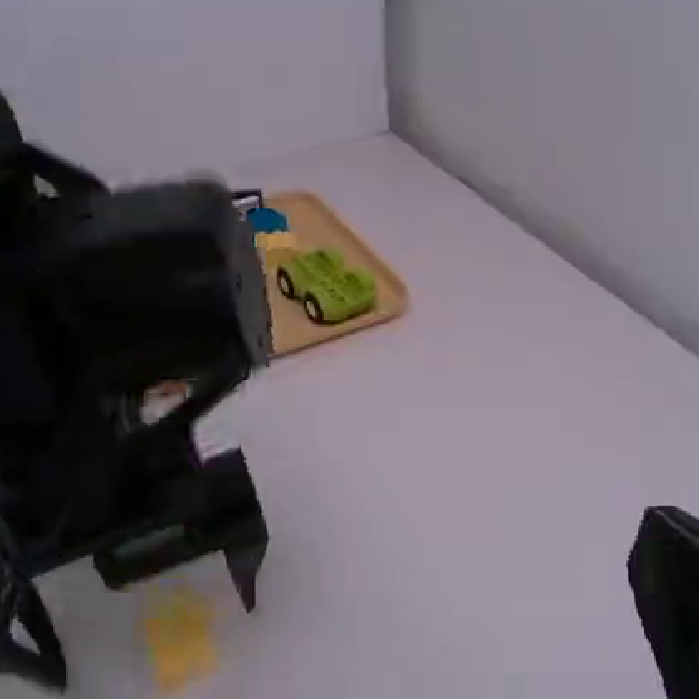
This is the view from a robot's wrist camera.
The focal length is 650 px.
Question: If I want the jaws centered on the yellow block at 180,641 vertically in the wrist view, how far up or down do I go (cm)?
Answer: 25.3 cm down

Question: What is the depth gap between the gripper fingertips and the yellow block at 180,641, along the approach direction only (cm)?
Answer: 17.3 cm

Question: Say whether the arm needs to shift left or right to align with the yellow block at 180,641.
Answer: Left

